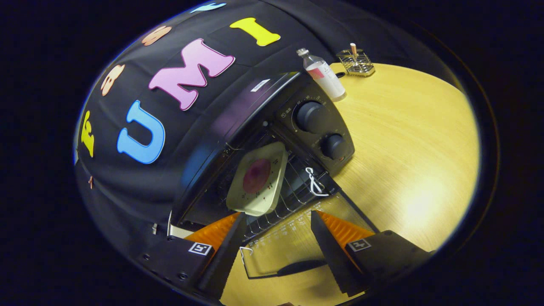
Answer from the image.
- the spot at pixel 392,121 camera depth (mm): 197
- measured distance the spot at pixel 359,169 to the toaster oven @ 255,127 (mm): 200
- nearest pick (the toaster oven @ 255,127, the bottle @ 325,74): toaster oven
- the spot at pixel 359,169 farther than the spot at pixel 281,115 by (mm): 92
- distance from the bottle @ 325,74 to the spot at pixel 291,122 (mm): 265
